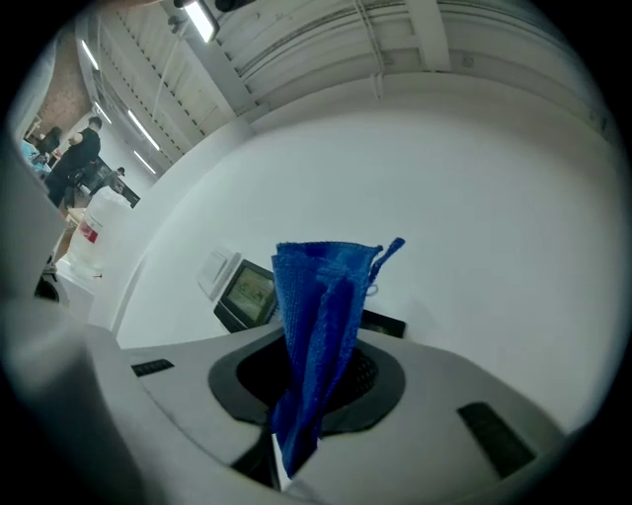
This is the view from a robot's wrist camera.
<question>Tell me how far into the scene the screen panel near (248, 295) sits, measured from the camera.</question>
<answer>16.3 centimetres</answer>
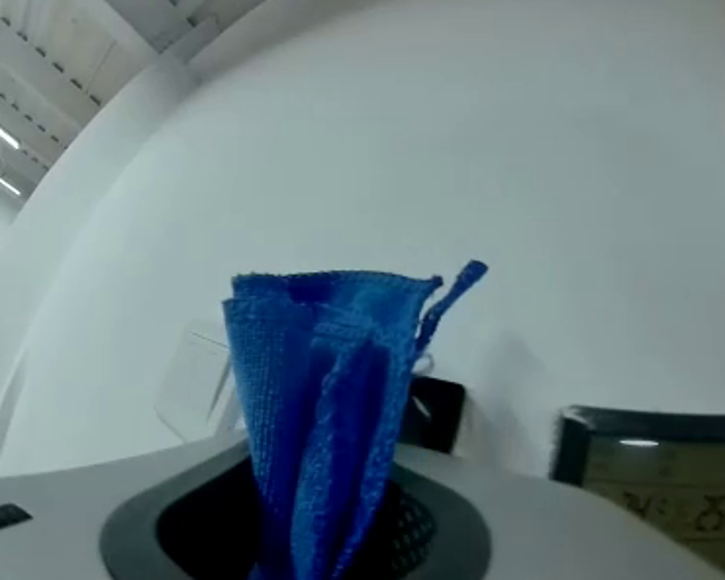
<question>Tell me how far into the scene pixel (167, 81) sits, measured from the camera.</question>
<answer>100.7 centimetres</answer>
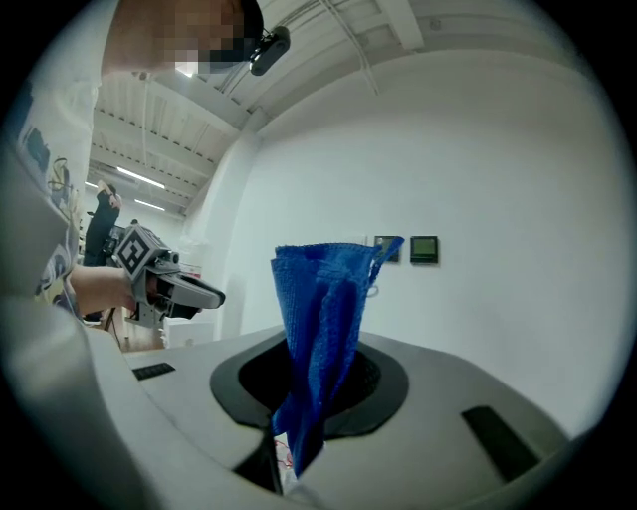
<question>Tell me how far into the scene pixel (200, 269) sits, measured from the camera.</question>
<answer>107.1 centimetres</answer>
